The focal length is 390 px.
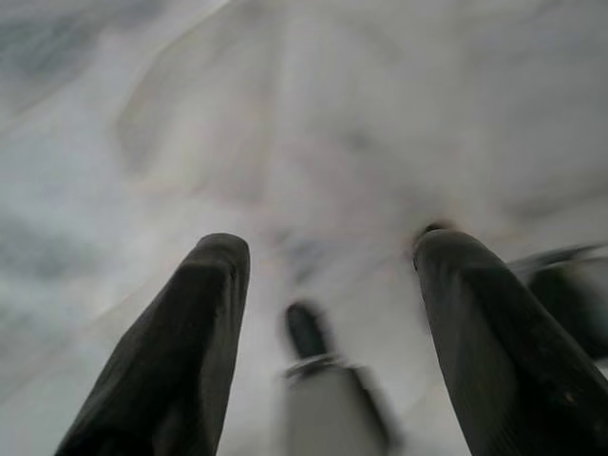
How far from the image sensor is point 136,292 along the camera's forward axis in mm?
621

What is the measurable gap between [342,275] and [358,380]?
0.333m

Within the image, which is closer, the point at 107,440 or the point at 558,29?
the point at 107,440

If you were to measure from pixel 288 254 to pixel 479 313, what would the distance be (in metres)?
0.559

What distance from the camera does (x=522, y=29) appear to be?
833 mm

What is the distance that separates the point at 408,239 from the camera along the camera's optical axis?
0.644 metres

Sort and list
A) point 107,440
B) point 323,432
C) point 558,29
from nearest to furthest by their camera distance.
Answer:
point 107,440 → point 323,432 → point 558,29

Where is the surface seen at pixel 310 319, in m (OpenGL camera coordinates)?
(0.005, -0.147, -0.614)

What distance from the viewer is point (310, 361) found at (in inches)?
13.44

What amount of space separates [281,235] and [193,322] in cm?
55.8

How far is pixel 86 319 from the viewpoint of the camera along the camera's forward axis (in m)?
0.621

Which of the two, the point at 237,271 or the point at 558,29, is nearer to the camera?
the point at 237,271

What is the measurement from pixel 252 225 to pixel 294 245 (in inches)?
2.90

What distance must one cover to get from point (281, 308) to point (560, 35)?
0.837 metres

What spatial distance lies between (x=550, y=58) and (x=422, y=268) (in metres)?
0.971

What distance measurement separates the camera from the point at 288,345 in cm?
63.1

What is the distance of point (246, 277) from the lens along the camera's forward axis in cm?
9.8

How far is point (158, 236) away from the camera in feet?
2.030

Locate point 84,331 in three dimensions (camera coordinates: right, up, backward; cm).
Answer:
(-35.9, -16.8, -62.1)

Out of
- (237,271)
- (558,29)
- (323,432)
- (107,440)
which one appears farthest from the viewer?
(558,29)

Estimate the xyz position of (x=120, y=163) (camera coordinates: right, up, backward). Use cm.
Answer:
(-30.4, 10.2, -62.9)

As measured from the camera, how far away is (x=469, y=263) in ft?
0.255
